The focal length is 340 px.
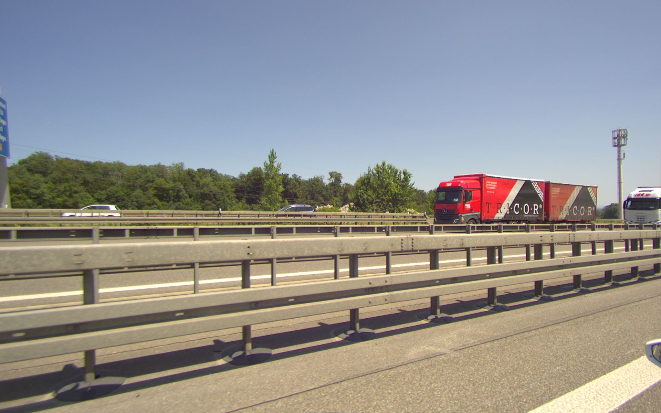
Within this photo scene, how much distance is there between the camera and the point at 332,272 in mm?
8177

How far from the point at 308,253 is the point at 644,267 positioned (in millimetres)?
9984

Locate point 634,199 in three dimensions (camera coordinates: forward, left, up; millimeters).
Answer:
(32449, -28888, 836)

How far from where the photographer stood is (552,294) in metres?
6.10

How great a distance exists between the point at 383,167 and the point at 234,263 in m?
47.5

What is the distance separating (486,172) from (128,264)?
26.2 meters

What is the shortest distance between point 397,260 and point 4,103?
36.5m

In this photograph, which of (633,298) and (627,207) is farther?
(627,207)

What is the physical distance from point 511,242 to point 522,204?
24.6m

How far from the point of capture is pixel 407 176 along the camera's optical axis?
48.4 m

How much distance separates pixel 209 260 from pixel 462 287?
318 centimetres

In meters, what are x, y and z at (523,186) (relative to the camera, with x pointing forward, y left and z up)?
(26.84, -15.07, 1.69)

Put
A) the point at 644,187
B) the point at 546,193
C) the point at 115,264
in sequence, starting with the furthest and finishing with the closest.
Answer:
the point at 644,187
the point at 546,193
the point at 115,264

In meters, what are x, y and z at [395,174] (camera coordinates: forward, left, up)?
(49.16, -9.10, 4.80)

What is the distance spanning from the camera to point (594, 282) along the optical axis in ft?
23.4

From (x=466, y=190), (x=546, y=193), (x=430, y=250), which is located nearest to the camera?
(x=430, y=250)

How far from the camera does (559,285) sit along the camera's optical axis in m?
6.76

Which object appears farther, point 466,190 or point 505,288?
point 466,190

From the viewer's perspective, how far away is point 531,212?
27.6 metres

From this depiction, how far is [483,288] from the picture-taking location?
212 inches

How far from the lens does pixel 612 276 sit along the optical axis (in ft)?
25.5

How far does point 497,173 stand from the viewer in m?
25.1

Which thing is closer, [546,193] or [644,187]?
[546,193]
